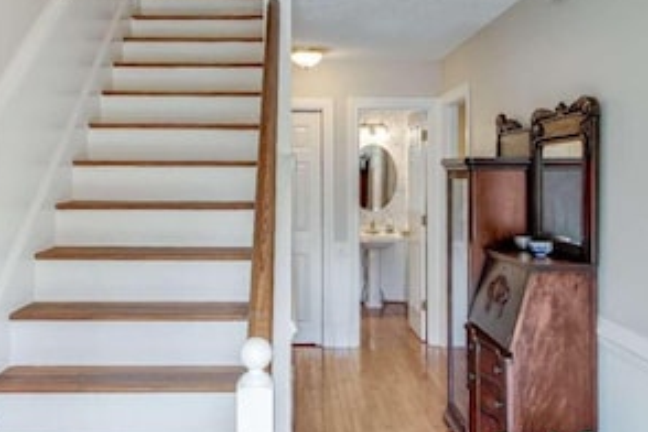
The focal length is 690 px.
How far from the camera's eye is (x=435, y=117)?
5.73 metres

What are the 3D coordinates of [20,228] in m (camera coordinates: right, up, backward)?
(-1.07, -0.03, -2.49)

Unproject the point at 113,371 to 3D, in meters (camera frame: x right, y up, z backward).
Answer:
(-0.69, -0.50, -2.37)

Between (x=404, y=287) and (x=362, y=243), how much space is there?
33.9 inches

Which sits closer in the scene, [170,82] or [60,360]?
[60,360]

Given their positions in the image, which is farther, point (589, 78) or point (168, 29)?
point (168, 29)

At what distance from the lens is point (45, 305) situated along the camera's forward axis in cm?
253

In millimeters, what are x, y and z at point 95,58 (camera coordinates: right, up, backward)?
(-1073, 749, -3220)

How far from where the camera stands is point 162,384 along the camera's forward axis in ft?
7.25

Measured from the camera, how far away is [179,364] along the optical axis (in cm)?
241

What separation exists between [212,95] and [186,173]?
503 mm

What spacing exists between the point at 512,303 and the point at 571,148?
699mm

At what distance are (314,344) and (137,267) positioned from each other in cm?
336

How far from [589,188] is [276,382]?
1485 mm

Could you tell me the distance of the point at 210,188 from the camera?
119 inches

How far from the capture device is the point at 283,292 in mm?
2452

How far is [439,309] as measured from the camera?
18.3 feet

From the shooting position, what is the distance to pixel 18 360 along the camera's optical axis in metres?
2.40

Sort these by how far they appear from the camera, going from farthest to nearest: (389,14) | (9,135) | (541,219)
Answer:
(389,14) → (541,219) → (9,135)

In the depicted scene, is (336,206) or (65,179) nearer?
(65,179)

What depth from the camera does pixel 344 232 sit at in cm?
569

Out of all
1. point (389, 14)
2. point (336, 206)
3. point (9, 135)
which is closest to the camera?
point (9, 135)

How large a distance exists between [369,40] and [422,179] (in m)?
1.77
